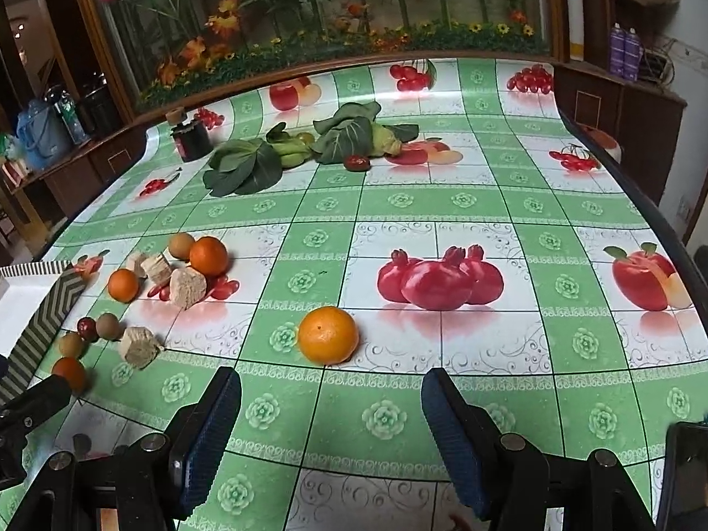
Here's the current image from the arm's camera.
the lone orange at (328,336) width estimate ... 1.4 in
